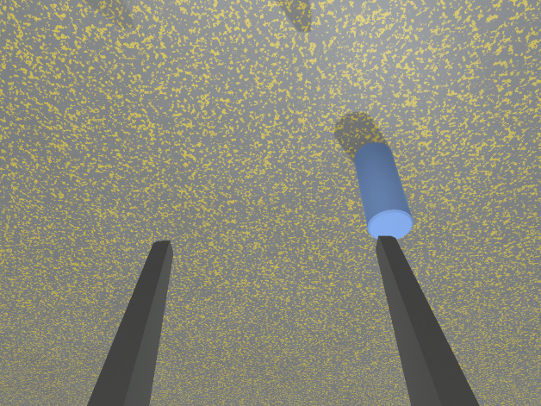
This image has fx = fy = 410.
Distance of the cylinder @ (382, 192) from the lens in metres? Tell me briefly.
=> Roughly 0.188 m.
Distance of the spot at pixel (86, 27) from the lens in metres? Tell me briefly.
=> Roughly 0.180 m.
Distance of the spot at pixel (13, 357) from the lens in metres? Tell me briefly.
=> Roughly 0.401 m.
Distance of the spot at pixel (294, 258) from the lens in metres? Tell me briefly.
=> Roughly 0.285 m.
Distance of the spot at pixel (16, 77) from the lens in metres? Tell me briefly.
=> Roughly 0.198 m.
